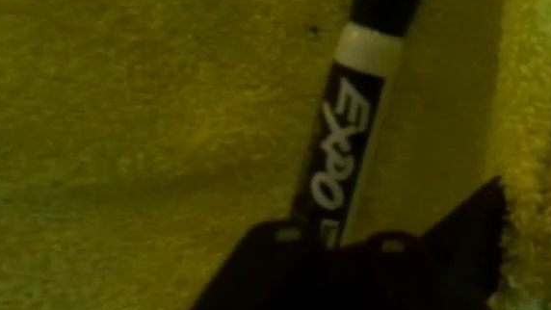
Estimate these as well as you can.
The distance from the camera to point [292, 167] exceeds that to the marker near [354, 107] by 3.0 centimetres.
Point [462, 149] has a depth from the camera of 19.3 centimetres.
Measured from the camera, the farther of point [31, 152] and point [365, 59] is point [31, 152].
The distance between the camera and point [207, 184] comes out to 20.5 centimetres.
The distance of point [279, 12] from the marker near [354, 107] is about 3.7 centimetres.
The depth of point [279, 12] is 18.9 centimetres.
Looking through the camera, point [248, 94] is about 19.6 centimetres away.
